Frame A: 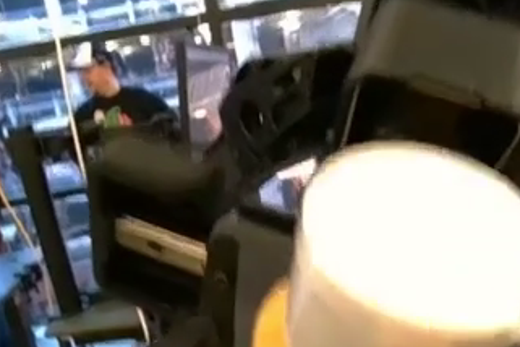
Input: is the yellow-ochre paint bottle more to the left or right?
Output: right
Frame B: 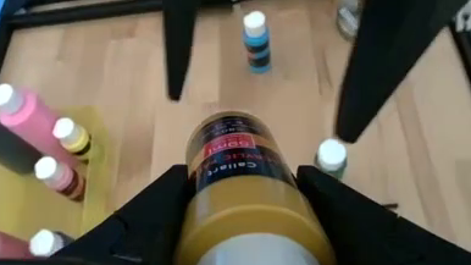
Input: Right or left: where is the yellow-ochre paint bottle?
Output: left
